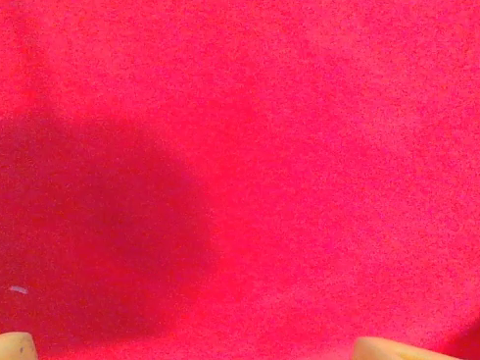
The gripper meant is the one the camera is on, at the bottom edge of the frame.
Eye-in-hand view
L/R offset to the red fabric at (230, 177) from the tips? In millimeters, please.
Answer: 15 millimeters right
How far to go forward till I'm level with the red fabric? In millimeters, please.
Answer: around 80 millimeters
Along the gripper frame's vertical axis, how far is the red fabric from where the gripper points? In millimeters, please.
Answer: 16 millimeters up
